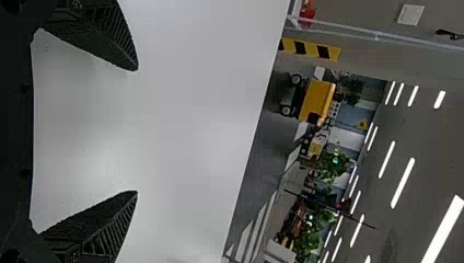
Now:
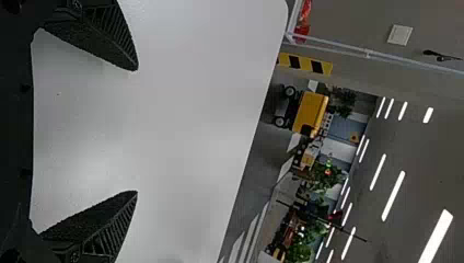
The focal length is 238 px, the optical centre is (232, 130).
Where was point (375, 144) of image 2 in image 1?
[384, 131]
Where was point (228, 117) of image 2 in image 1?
[231, 96]
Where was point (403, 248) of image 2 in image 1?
[412, 234]
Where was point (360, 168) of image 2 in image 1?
[369, 156]
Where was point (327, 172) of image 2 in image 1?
[335, 161]
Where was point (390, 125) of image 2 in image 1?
[399, 112]
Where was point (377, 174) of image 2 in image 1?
[385, 162]
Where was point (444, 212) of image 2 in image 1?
[456, 197]
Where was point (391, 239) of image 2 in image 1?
[400, 226]
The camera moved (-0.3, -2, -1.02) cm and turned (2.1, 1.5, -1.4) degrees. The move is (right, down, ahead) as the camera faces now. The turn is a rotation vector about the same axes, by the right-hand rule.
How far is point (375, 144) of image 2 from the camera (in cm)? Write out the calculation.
Same point in image 1: (384, 131)
Lens distortion: small
Without the rotation = (384, 131) rotated by (-2.1, -1.5, 1.4) degrees = (375, 143)
Shift in y = 143 − 144 = -1 px, too small to triangulate
Estimated depth ≈ 922.4 cm
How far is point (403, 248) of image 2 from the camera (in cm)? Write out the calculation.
Same point in image 1: (412, 234)
Lens distortion: small
Without the rotation = (412, 234) rotated by (-2.1, -1.5, 1.4) degrees = (403, 247)
Shift in y = 247 − 248 = -1 px, too small to triangulate
Estimated depth ≈ 407.6 cm
